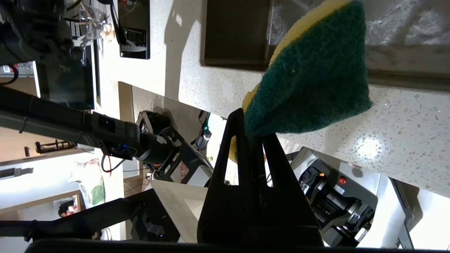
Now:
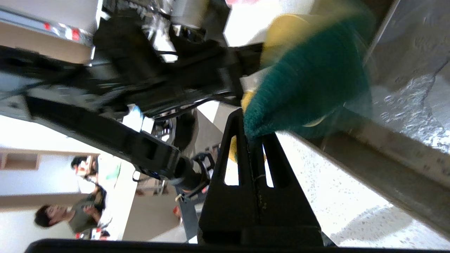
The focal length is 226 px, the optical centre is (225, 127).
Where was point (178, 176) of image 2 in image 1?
[145, 149]
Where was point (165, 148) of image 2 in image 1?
[122, 122]
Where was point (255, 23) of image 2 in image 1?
out of view
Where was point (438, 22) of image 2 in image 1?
out of view
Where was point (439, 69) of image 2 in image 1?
out of view
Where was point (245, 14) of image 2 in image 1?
out of view
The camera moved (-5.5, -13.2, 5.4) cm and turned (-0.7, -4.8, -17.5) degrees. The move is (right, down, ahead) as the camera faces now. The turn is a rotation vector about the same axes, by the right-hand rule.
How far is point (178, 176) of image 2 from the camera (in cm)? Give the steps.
Match in image 1: (145, 149)
Lens distortion: small
Corrected for the turn = (145, 149) rotated by (0.7, 4.8, 17.5) degrees = (163, 124)
Disparity in y = 124 - 176 = -52 px
Pixels from centre = 124 - 127 = -3 px
Depth = (focal length × move down - pixels from centre × move ahead) / disparity = (226 × (-13.2) - (-3) × 5.4) / (-52) = (-2983.2 - (-16.2)) / (-52) = -2967 / (-52) = 57.1 cm
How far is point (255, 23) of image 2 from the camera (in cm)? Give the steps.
Match in image 1: out of view, so can't triangulate
Estimated depth ≈ 55.2 cm
